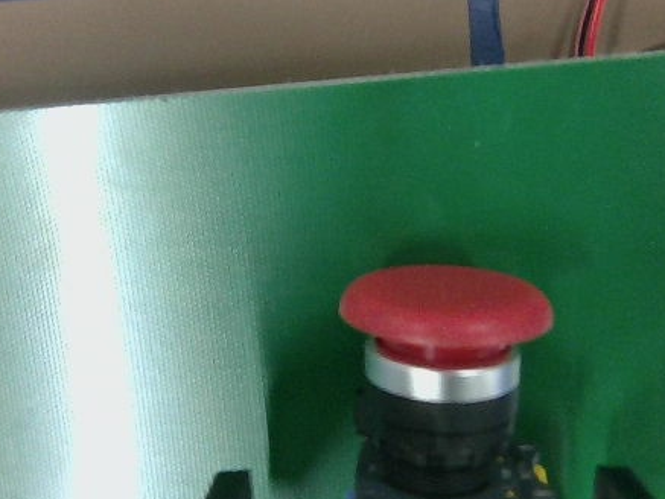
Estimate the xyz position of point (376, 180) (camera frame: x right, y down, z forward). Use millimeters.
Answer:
(9, -15, 150)

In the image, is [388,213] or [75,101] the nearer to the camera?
[388,213]

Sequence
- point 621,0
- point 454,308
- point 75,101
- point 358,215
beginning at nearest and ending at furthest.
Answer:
point 454,308 → point 358,215 → point 621,0 → point 75,101

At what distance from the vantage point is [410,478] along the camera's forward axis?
0.448 ft

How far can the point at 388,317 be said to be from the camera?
133 mm

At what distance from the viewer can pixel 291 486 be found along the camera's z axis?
0.532 ft

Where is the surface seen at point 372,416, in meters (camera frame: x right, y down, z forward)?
(0.008, 0.033, 0.142)

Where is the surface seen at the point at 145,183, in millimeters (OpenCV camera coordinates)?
(-40, -14, 155)

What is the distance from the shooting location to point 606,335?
0.150 meters

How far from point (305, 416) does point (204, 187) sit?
0.055 m

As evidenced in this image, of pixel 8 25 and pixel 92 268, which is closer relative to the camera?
pixel 92 268

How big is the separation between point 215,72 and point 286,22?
2.7 cm

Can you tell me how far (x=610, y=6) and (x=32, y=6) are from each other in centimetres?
17.7

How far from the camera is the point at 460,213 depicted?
0.149 m

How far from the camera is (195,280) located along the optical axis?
0.518 ft

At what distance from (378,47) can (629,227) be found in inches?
4.01

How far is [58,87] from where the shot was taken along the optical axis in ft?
0.744

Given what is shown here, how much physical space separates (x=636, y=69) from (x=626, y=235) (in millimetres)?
34

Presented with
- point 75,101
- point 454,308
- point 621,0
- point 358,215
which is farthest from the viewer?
point 75,101

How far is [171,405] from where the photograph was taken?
0.163 metres

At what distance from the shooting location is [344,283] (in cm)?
15.5

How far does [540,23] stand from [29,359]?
0.167m

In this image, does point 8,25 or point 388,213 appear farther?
point 8,25
